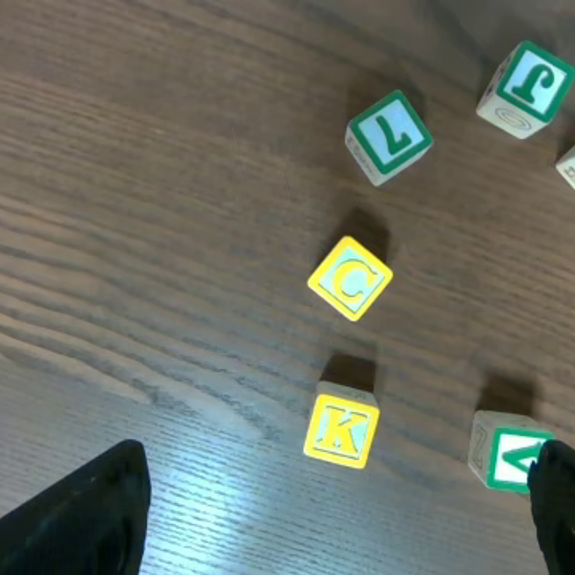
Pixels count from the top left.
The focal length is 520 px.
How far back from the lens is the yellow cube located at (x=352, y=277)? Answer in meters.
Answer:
approximately 0.241 m
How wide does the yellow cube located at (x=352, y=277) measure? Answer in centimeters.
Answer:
approximately 2.9 cm
